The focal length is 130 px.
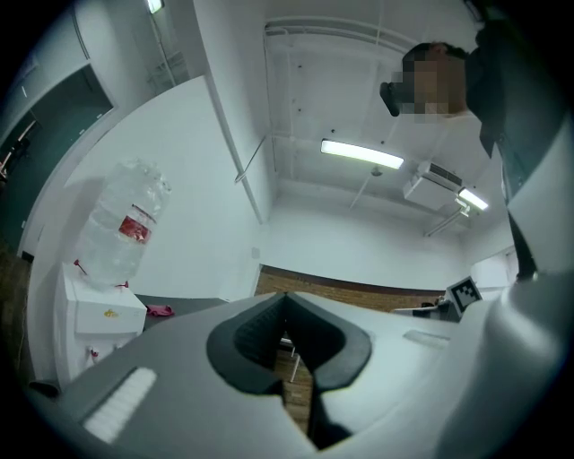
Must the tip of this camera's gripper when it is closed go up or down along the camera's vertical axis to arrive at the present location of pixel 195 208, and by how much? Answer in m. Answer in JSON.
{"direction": "up", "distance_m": 0.207}

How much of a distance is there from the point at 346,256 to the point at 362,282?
53.5 cm

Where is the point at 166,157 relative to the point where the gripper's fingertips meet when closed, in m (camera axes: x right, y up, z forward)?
(-0.653, 0.453, 0.444)

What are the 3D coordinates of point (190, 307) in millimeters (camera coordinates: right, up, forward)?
(-640, -539, 751)

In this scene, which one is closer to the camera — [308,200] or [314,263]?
[314,263]

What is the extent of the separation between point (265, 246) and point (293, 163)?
1.585m

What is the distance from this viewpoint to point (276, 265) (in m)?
2.243

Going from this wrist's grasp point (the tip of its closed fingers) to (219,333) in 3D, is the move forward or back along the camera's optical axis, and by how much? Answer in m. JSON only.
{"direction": "back", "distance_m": 0.058}

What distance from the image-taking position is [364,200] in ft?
8.069

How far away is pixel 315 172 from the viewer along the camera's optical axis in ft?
7.784

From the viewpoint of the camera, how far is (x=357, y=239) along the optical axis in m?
2.343

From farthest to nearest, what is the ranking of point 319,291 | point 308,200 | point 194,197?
point 308,200, point 319,291, point 194,197

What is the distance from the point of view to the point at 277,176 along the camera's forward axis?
8.237 feet

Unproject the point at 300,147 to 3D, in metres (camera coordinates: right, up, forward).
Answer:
(0.289, 1.339, 1.996)

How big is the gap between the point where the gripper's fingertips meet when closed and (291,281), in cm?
231.2

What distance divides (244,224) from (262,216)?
52.9 centimetres

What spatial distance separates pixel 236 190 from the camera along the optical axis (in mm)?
1395

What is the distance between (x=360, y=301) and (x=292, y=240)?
1.636 meters

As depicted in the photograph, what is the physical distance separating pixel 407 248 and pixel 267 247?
284.6 centimetres

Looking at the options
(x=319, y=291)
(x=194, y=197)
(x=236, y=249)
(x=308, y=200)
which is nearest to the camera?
(x=194, y=197)

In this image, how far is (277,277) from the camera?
2.296 m

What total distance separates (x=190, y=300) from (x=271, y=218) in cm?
197.1

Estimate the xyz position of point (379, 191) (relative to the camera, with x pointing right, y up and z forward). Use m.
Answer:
(1.922, 0.758, 2.303)

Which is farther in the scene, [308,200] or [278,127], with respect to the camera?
[308,200]

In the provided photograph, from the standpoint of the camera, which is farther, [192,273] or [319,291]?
[319,291]

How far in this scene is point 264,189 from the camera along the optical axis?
80.37 inches

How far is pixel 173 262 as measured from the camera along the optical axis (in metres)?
0.755
